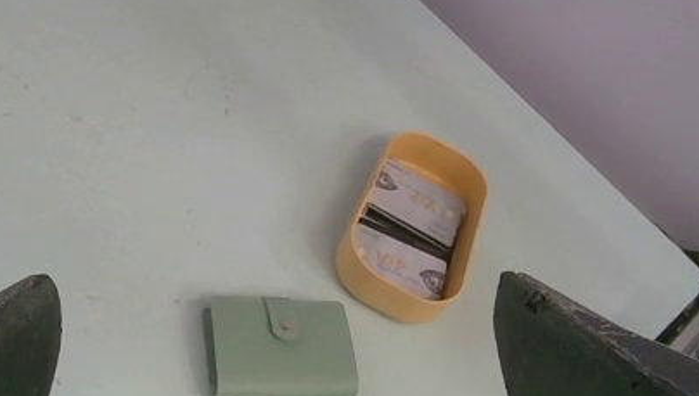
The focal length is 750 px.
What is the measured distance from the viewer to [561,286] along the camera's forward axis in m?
0.713

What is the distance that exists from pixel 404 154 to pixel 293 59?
0.160m

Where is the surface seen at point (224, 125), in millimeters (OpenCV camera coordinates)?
(-115, -66, 670)

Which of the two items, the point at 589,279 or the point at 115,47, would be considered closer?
the point at 115,47

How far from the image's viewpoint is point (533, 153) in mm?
830

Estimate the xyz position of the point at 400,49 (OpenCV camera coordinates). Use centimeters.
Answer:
(5.6, -16.9, 85.4)

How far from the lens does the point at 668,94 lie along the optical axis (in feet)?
2.789

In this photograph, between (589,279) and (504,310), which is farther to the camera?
(589,279)

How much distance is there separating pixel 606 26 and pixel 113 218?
1.972ft

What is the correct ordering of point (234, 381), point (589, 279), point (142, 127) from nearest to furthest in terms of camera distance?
point (234, 381) → point (142, 127) → point (589, 279)

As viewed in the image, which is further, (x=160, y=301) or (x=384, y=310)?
(x=384, y=310)

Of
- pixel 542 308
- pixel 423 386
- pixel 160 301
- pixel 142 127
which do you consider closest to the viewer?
pixel 542 308

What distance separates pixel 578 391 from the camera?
110mm

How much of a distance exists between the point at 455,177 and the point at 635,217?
0.245 meters

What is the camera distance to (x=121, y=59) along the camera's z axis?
668 millimetres

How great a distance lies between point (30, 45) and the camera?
636 mm

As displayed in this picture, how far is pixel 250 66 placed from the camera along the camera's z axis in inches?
28.94

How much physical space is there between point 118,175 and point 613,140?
0.594 metres

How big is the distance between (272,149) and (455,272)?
0.195 meters

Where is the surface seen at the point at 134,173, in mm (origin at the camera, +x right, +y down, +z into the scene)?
(-176, -20, 593)

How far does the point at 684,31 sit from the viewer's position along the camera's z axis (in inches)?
32.23

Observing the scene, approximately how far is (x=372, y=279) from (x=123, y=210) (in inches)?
7.91

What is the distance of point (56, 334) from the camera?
0.141 metres
